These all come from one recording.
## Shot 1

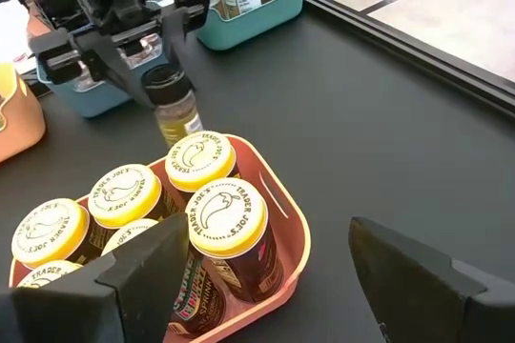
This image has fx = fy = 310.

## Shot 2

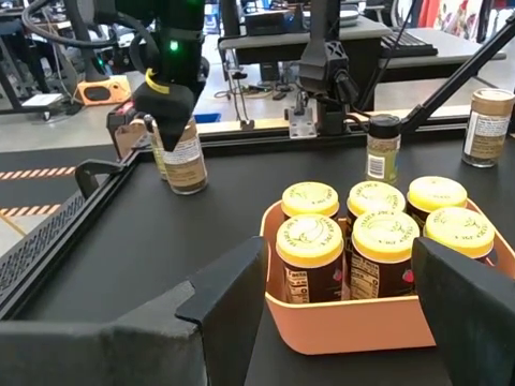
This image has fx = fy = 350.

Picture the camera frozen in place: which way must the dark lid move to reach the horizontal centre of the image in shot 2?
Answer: Left.
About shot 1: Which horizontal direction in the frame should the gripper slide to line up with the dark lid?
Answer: Left.
